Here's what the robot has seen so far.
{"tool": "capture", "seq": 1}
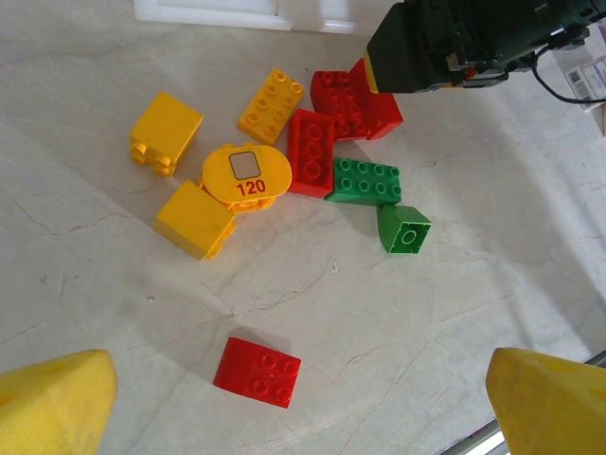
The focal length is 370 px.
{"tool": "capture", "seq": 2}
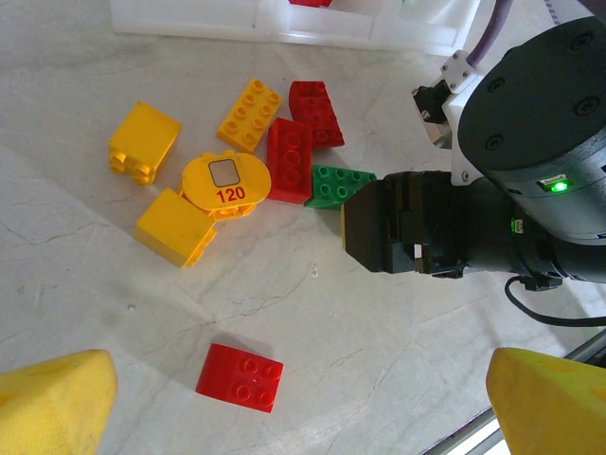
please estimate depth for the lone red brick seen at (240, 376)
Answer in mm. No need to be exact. 237
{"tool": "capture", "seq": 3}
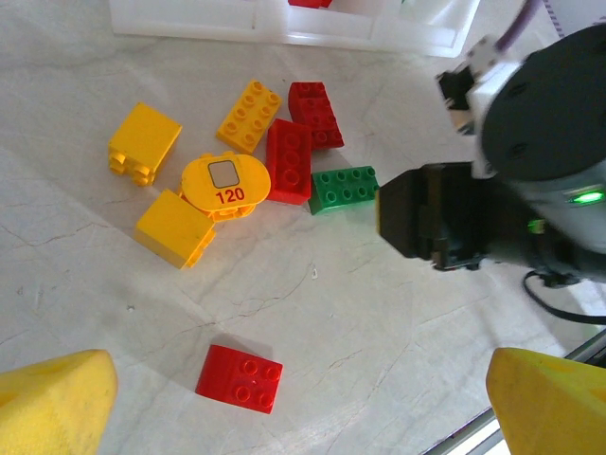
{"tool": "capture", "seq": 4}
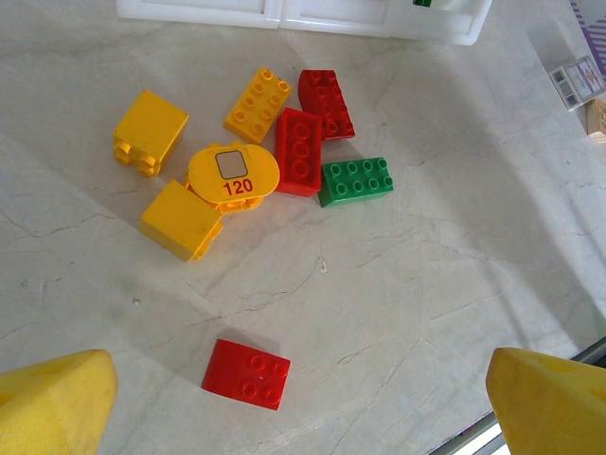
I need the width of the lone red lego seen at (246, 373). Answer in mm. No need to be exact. 31
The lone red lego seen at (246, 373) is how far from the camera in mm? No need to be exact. 233
